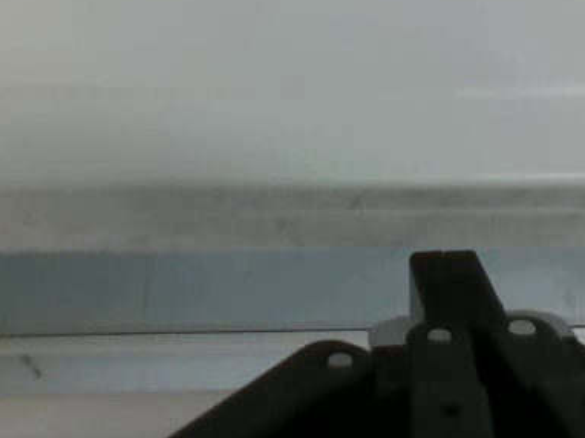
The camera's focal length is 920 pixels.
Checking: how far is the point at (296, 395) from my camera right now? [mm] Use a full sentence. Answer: The point at (296, 395) appears at a camera distance of 133 mm.
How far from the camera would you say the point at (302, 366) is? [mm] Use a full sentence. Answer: The z-distance from the camera to the point at (302, 366) is 140 mm.
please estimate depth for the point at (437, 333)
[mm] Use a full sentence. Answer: The estimated depth of the point at (437, 333) from the camera is 147 mm.
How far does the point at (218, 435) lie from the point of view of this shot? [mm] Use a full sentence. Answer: The point at (218, 435) lies at roughly 124 mm from the camera.
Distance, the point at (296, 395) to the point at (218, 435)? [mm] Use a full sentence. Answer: A string stretched from the point at (296, 395) to the point at (218, 435) would measure 14 mm.
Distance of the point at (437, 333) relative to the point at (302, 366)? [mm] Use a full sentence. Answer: The distance of the point at (302, 366) from the point at (437, 333) is about 23 mm.
